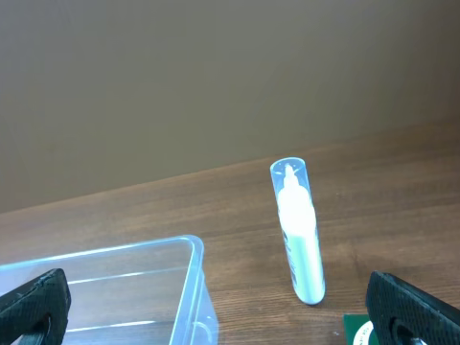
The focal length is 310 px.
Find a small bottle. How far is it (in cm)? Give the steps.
Location: (289, 173)
Edge pixels: (282, 234), (315, 228)
Apparent span = √((315 - 282)² + (234 - 228)²) = 34 px
Actual span ≈ 2.8 cm
Distance from the camera = focal length × actual span / apparent span = 310 × 2.8 / 34 = 25.5 cm
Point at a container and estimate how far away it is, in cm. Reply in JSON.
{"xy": [140, 297], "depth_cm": 32.0}
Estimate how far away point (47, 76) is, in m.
0.583
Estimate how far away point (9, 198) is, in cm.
72.9
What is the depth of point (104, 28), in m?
0.535
